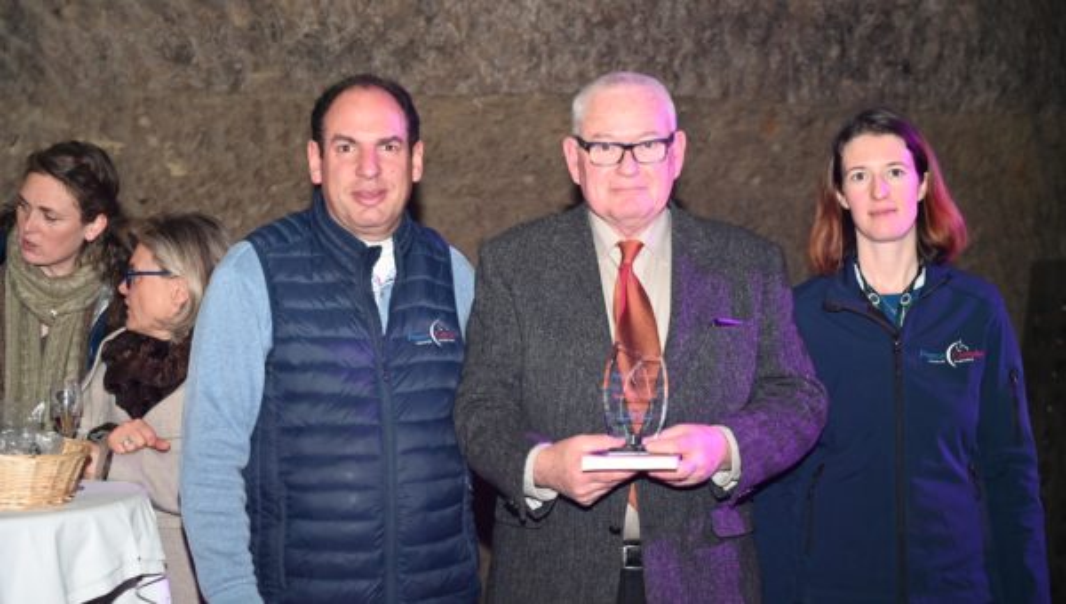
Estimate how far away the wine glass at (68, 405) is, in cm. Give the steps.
Endpoints: (68, 380), (68, 437)
Actual size ~ 14.9 cm
Size in the image = 437 - 380 = 57 px
Focal length ~ 1340 px
Depth = focal length * actual size / size in the image = 1340 * 14.9 / 57 = 350.3 cm
